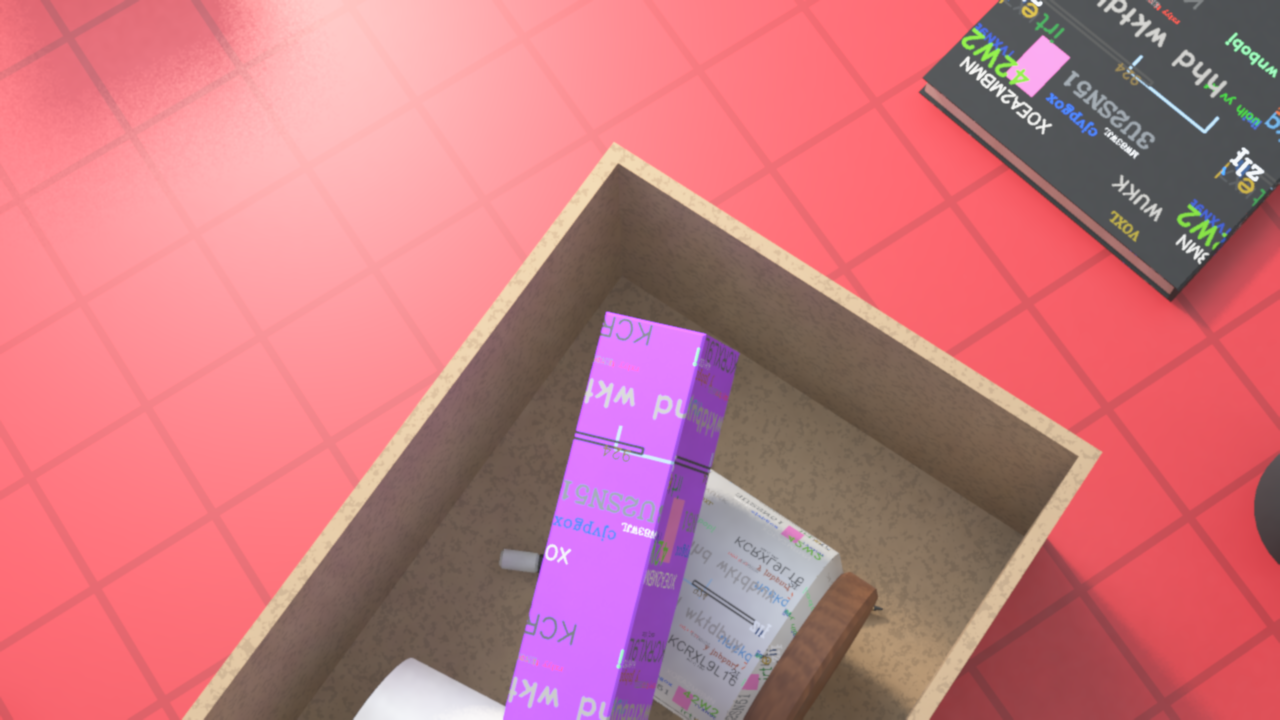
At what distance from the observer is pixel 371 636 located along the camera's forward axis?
2.831 ft

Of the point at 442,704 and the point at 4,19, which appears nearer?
the point at 442,704

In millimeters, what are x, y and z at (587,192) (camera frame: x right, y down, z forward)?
(-18, -59, 792)

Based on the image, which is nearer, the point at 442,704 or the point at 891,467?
the point at 442,704

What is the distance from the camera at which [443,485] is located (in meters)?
0.844

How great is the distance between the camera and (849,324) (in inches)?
31.13

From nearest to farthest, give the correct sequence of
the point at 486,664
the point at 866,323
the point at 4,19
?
the point at 866,323 → the point at 486,664 → the point at 4,19

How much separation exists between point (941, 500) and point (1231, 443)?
4.62 inches

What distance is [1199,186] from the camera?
35.63 inches

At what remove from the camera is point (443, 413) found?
78.2 centimetres

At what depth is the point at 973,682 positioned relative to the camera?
0.860m

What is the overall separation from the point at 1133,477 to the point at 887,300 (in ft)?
0.389

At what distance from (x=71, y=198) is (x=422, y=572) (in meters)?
0.215

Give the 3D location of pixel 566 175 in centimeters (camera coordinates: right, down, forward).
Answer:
(-3.0, -7.5, 92.3)

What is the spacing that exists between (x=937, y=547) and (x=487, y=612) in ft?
0.573

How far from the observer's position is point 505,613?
865 millimetres

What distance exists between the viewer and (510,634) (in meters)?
0.863

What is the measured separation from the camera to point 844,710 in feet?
2.801

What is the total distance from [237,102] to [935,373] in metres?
0.328

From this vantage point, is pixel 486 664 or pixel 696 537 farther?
pixel 486 664

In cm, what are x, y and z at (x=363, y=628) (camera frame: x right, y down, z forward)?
(-10.5, 10.2, 86.4)

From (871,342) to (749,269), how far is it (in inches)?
2.02

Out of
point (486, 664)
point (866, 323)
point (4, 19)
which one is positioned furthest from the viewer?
point (4, 19)
